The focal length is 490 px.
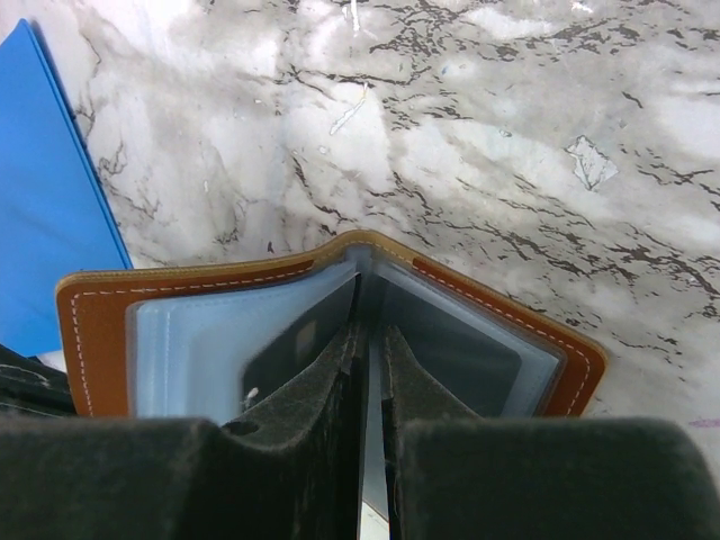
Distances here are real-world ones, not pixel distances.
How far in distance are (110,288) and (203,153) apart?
0.312ft

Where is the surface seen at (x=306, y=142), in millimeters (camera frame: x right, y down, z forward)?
(-17, -40, 156)

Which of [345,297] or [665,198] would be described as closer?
[665,198]

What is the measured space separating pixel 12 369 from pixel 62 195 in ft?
0.535

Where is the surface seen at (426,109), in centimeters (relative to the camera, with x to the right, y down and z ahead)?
(1.8, -4.2, 12.7)

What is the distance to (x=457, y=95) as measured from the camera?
12.1cm

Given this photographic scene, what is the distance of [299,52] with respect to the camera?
0.484 feet

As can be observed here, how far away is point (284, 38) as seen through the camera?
0.491 ft

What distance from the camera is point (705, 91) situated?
0.293ft

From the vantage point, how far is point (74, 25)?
8.65 inches

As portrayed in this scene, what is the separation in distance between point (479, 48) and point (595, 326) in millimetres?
73

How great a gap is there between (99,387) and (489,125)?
0.115 meters

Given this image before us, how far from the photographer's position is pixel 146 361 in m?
0.120

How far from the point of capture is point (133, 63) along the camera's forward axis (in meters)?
0.202

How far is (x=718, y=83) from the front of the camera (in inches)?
3.45

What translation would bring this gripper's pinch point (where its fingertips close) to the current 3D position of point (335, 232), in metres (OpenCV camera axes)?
(-0.012, -0.032, 0.011)

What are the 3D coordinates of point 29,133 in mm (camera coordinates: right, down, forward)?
(-173, -72, 265)

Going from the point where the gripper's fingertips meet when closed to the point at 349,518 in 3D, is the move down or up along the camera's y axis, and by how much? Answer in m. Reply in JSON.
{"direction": "down", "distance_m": 0.035}

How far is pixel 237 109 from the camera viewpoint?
6.75 inches

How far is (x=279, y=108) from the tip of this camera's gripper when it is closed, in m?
0.078

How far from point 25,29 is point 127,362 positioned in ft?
0.685

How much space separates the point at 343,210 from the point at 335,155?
0.017 meters

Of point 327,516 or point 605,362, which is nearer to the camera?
point 327,516

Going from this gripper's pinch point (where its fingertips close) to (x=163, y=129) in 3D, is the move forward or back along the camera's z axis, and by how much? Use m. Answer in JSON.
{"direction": "forward", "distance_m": 0.053}

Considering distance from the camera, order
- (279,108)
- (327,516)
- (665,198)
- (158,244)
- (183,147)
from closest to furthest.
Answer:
(327,516), (665,198), (279,108), (183,147), (158,244)

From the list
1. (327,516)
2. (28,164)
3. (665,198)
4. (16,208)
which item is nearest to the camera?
(327,516)
